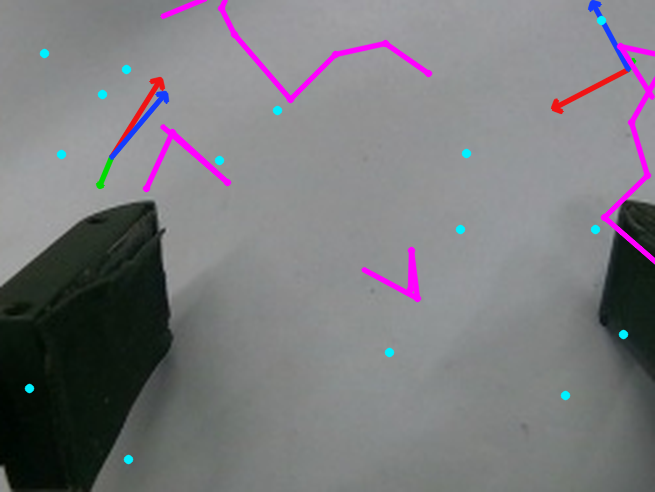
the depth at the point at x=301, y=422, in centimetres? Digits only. 9.8
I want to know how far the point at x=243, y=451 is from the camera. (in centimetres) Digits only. 9.6
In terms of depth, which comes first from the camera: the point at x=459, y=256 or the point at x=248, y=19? point at x=459, y=256
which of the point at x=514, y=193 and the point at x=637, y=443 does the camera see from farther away point at x=514, y=193
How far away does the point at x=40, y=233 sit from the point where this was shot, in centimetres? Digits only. 12.0
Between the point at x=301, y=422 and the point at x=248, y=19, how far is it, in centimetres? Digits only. 9.8
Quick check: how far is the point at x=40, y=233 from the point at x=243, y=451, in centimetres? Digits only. 6.3
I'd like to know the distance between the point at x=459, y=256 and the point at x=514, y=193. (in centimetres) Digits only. 1.8
